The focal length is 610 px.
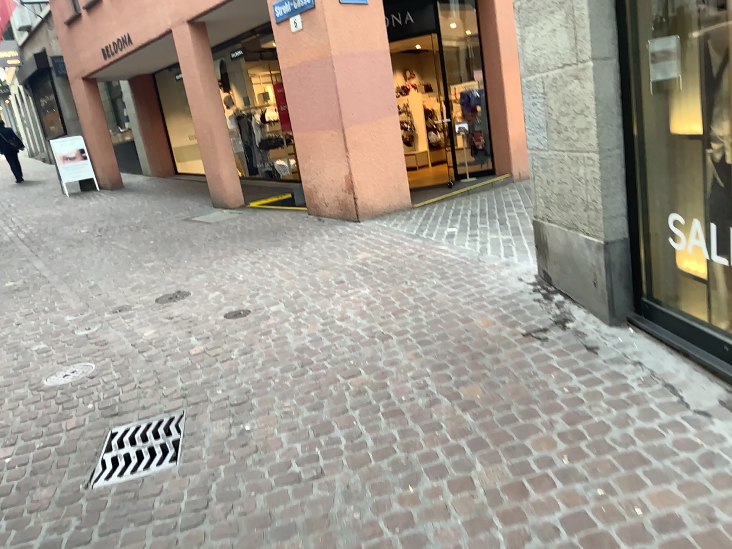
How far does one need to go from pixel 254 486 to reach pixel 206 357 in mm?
1495

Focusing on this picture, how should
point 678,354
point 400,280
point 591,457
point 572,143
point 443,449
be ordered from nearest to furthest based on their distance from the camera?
point 591,457 < point 443,449 < point 678,354 < point 572,143 < point 400,280

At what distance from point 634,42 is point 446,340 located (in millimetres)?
1764

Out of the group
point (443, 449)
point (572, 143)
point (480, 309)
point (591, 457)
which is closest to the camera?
point (591, 457)

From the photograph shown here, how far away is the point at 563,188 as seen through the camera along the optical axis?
11.4 feet

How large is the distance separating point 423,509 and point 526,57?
8.92ft

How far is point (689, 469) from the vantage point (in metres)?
2.06

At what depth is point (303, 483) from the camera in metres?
2.35

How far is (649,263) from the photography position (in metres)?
3.16

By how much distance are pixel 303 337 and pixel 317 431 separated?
3.78 ft

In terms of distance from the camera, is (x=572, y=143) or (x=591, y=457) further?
(x=572, y=143)

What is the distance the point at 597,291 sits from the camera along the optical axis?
10.8 feet

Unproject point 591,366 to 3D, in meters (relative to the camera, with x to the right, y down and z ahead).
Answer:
(1.09, 0.43, 2.86)

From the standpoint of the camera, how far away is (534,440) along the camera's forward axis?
2.36 metres

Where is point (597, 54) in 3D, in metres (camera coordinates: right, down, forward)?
(1.14, -1.05, 2.90)

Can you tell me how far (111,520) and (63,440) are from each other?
0.86 m

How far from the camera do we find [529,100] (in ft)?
12.2

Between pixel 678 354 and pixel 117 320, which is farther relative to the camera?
pixel 117 320

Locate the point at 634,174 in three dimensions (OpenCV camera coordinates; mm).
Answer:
(1392, -507, 3072)

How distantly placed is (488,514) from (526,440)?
45 centimetres

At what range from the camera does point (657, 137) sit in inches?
111

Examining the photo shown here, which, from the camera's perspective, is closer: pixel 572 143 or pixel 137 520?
pixel 137 520

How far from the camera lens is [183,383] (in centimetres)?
344
